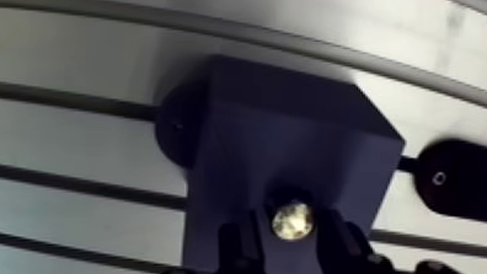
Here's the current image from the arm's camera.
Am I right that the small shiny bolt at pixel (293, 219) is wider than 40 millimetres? No.
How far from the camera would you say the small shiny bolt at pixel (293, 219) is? 176 millimetres.
